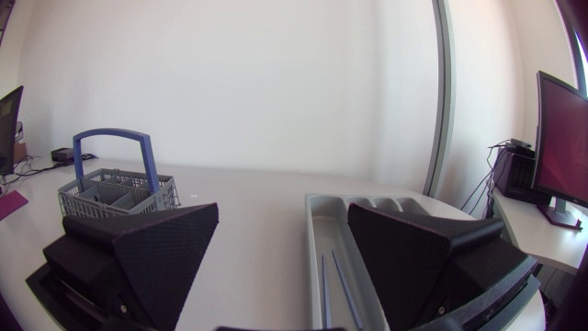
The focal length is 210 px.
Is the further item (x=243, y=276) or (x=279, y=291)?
(x=243, y=276)

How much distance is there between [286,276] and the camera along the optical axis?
28.5cm

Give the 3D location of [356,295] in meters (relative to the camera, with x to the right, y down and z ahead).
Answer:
(0.100, 0.200, 0.235)

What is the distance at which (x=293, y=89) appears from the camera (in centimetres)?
75.4

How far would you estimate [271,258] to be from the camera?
32.6cm

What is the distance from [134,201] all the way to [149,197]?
2.33 inches

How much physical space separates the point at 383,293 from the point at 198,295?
268mm

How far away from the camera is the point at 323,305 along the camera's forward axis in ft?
0.74

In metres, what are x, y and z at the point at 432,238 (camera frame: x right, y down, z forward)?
(0.041, 0.023, 0.044)

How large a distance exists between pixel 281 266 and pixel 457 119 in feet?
3.41

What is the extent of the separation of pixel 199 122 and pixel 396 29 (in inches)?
36.24

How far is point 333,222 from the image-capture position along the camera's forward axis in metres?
0.45

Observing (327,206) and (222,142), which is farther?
(222,142)

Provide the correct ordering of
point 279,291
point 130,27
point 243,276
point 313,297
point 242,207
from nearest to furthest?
1. point 313,297
2. point 279,291
3. point 243,276
4. point 242,207
5. point 130,27

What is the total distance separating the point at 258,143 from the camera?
797mm

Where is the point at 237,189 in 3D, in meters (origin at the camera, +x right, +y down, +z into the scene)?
(-0.145, 0.106, 0.613)

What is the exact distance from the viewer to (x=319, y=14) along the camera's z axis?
2.240 feet

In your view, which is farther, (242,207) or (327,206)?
(242,207)

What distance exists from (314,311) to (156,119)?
88.1cm

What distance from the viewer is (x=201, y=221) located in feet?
0.27

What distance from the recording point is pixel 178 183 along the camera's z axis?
61.7 cm

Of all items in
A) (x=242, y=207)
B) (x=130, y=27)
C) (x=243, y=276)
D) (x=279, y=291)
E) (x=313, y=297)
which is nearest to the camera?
(x=313, y=297)

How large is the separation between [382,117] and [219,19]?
0.77 m
